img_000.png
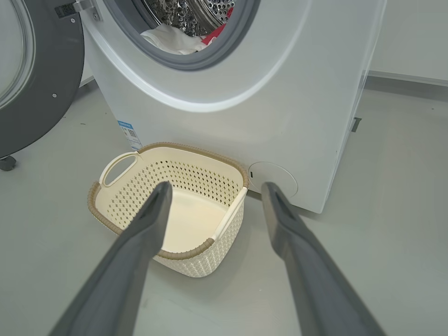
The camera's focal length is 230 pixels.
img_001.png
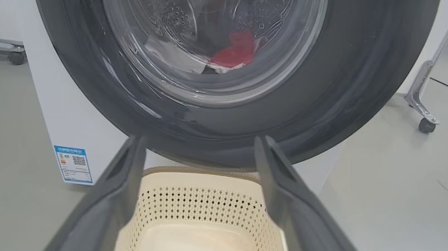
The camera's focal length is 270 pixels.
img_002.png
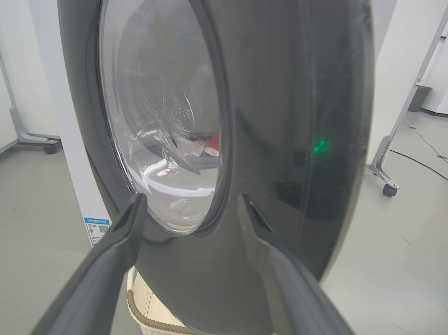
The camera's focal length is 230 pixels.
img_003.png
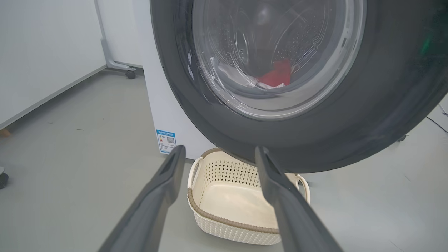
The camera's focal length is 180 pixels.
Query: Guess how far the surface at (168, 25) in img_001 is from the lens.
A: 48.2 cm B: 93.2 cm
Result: A: 48.2 cm
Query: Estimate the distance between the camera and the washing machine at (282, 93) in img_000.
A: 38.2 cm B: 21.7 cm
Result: A: 38.2 cm
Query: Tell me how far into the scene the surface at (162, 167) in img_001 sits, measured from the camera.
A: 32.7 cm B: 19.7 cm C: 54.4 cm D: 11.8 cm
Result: C: 54.4 cm
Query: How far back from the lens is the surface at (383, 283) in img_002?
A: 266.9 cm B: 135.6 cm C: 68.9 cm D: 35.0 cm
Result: C: 68.9 cm
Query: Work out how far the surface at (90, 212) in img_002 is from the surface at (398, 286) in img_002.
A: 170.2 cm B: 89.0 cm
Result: B: 89.0 cm
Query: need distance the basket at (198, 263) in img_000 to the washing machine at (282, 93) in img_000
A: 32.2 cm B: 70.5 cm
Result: A: 32.2 cm
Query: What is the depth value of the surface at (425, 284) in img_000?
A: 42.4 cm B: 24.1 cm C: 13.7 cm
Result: A: 42.4 cm
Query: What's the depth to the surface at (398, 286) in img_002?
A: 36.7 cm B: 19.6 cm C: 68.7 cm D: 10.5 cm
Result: C: 68.7 cm
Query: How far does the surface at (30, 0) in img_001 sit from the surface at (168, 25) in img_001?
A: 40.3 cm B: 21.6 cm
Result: B: 21.6 cm
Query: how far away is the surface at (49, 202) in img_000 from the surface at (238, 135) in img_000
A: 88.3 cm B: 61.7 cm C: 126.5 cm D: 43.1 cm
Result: B: 61.7 cm
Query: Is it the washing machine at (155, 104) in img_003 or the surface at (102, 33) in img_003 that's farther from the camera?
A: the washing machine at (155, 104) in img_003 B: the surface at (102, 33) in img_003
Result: B: the surface at (102, 33) in img_003
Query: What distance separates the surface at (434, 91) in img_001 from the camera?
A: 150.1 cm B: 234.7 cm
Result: A: 150.1 cm
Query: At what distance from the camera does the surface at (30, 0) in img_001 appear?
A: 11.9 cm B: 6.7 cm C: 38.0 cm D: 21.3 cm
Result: C: 38.0 cm
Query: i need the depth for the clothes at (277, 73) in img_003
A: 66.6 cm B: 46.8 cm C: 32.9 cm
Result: B: 46.8 cm
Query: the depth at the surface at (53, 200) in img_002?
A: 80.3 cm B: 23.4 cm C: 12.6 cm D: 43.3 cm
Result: A: 80.3 cm
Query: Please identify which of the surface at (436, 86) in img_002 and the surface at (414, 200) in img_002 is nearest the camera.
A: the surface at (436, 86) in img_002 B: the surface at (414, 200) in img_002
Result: B: the surface at (414, 200) in img_002
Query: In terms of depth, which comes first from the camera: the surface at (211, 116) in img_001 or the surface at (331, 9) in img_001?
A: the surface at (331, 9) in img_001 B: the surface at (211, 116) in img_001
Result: A: the surface at (331, 9) in img_001
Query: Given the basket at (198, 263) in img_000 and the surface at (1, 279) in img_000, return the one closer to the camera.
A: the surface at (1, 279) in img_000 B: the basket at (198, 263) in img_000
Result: B: the basket at (198, 263) in img_000
